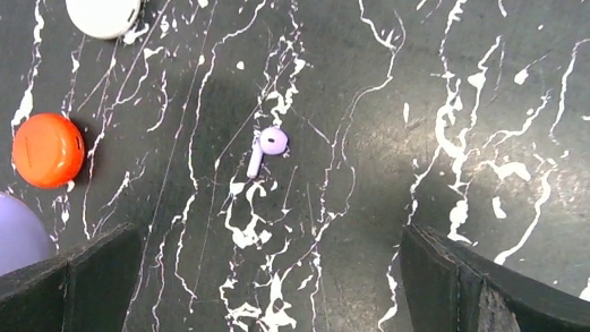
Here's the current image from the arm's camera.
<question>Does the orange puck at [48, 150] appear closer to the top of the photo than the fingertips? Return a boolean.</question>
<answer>true</answer>
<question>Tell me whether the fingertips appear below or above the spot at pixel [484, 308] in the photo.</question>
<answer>above</answer>
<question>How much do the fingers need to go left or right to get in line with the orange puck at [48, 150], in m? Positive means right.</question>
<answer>-0.149</answer>
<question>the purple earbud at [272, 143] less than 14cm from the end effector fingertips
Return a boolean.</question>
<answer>true</answer>
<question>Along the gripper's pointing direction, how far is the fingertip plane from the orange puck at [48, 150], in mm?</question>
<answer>119</answer>
